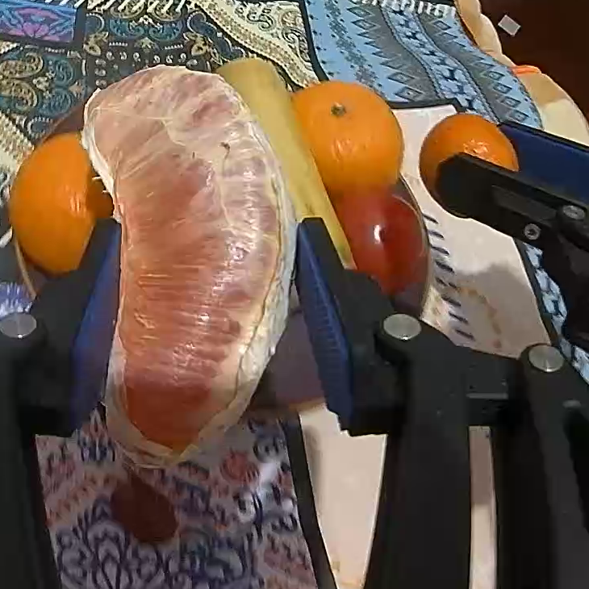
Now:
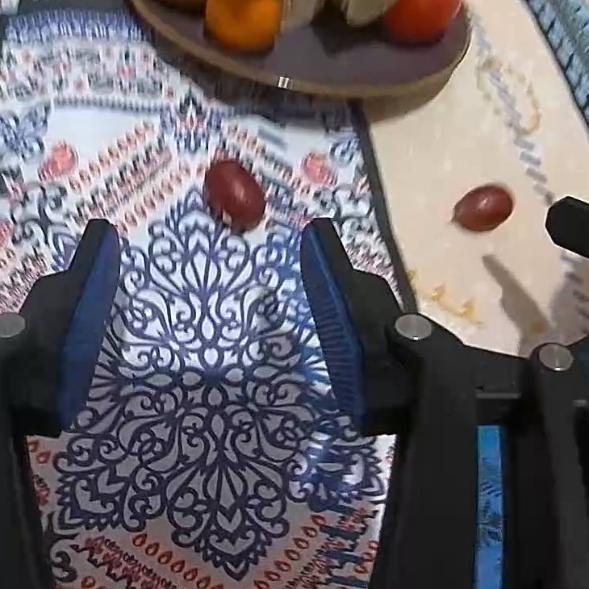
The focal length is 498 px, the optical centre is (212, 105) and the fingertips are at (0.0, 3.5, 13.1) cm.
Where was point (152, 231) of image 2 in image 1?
[60, 540]
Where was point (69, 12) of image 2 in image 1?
out of view
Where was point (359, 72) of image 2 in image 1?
[288, 373]
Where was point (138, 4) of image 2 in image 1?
[28, 289]
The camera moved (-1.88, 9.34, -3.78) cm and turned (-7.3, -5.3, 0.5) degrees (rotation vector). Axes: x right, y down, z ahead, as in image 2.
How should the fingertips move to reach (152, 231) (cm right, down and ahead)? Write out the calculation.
Match in image 1: (60, 540)
Lens distortion: too large to triangulate
Depth by eye ≈ 18.1 cm
Right of the camera = (x − centre x) × depth / focal length = (152 − 212) × 18.1 / 498 = -2.2 cm
Down from the camera = (y − centre y) × depth / focal length = (231 − 105) × 18.1 / 498 = 4.6 cm
From the fingertips = (right, down, depth) − fingertips = (-2.2, 4.6, 18.1) − (0.0, 3.5, 13.1) = (-2.2, 1.1, 5.0) cm
Between the fingers? no
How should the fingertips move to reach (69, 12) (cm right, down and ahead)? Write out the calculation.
Match in image 1: out of view, so can't triangulate
Depth by eye ≈ 23.4 cm
Right of the camera ≈ -7.0 cm
Down from the camera ≈ -4.5 cm
From the fingertips = (right, down, depth) − fingertips = (-7.0, -4.5, 23.4) − (0.0, 3.5, 13.1) = (-7.0, -8.0, 10.3) cm
Between the fingers? no
